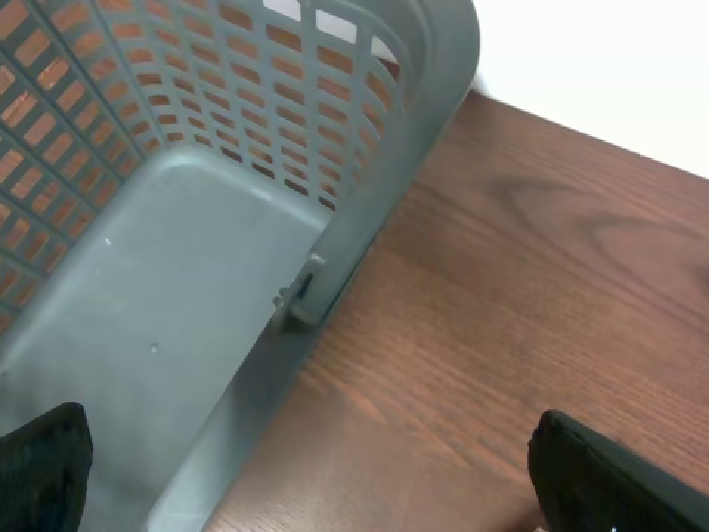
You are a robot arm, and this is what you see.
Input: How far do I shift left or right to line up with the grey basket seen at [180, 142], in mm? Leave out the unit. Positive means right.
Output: -131
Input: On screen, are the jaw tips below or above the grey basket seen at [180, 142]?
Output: below
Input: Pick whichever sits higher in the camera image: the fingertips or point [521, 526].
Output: the fingertips
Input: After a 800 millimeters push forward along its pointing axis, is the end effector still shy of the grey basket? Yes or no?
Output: no
